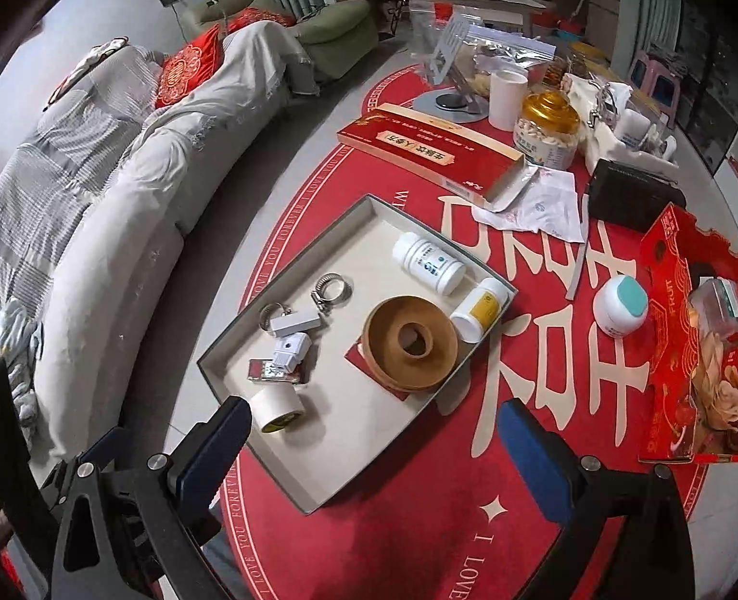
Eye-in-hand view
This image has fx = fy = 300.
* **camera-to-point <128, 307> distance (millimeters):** 643
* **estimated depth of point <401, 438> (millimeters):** 253
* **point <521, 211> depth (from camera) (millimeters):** 328
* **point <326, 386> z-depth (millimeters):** 284
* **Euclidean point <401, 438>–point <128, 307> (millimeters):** 824
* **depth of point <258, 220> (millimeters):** 1026
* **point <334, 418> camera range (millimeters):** 269
